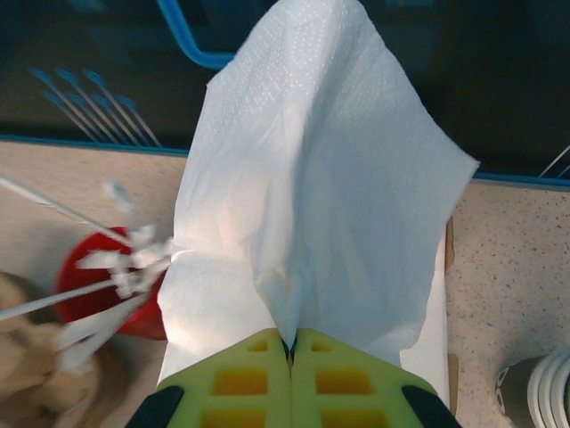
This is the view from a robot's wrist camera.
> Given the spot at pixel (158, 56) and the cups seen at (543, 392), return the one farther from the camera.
spot at pixel (158, 56)
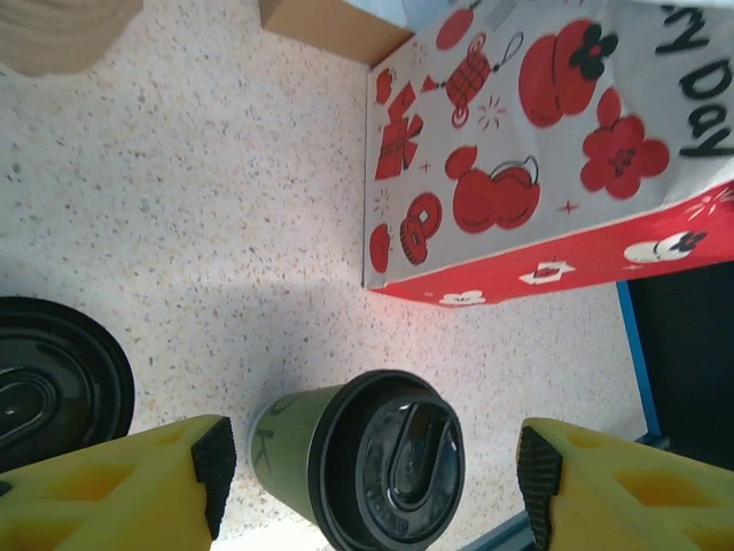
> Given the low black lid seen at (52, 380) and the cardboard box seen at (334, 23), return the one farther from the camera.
cardboard box
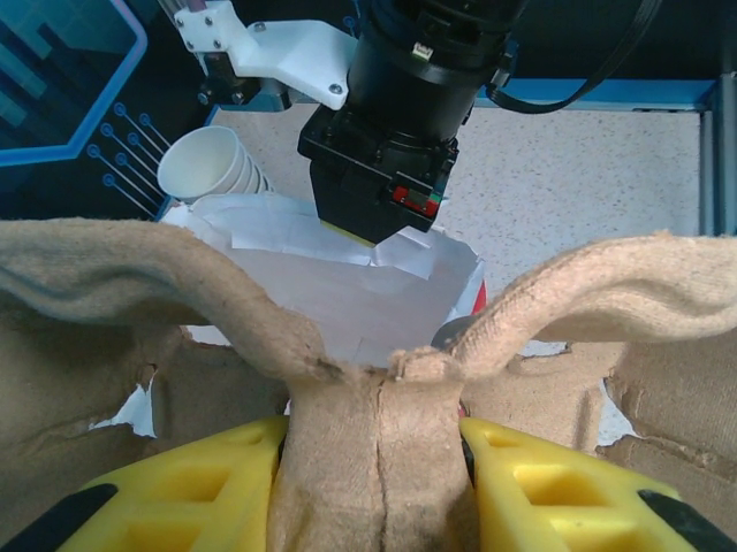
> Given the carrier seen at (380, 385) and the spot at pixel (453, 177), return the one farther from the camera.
spot at pixel (453, 177)
